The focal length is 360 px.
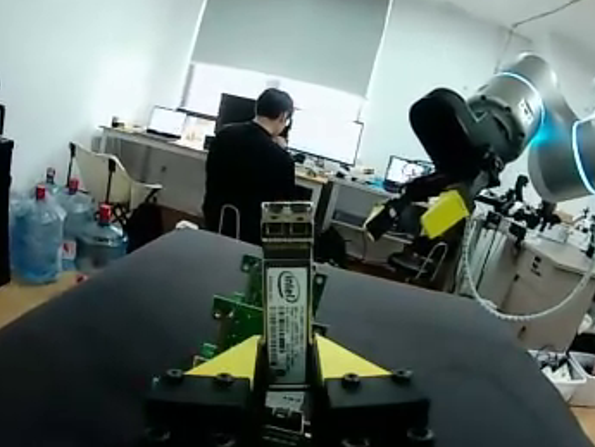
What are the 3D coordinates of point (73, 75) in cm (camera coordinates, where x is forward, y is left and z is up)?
(190.3, 146.9, 95.6)

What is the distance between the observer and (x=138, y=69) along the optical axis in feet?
8.57

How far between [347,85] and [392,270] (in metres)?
1.56

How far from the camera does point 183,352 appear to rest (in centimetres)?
35.2

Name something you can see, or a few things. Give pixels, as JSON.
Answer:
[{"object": "optical module", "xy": [287, 301]}]

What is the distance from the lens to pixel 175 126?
2626 mm

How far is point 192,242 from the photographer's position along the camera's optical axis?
2.171 ft

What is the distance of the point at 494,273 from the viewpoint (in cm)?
218.4

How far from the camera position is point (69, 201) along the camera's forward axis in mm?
1690

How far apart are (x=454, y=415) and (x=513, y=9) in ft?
10.93

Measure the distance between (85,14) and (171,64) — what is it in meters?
1.20

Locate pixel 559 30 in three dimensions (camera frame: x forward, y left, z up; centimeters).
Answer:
(227.7, -238.6, 168.1)

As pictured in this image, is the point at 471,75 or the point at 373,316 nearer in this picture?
the point at 373,316

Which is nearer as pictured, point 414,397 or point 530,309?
point 414,397

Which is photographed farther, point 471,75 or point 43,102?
point 471,75

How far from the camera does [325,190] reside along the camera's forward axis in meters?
2.60

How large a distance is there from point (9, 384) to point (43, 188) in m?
1.67

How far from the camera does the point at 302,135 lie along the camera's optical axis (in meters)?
2.88
